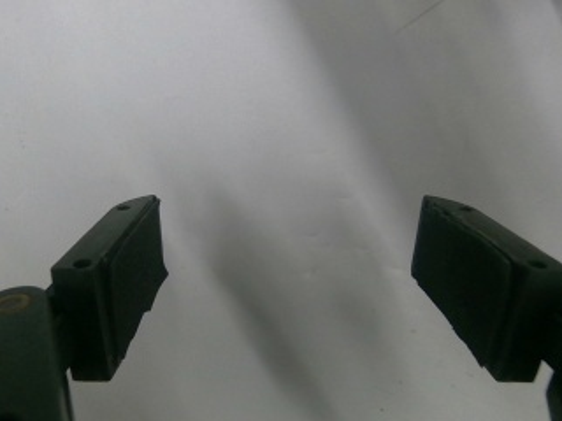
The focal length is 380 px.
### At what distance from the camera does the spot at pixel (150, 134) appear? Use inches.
~4.7 inches

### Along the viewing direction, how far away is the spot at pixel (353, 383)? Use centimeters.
~13.9 centimeters

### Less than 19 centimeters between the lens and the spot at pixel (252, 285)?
yep

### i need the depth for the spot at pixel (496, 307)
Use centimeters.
~7.3 centimeters

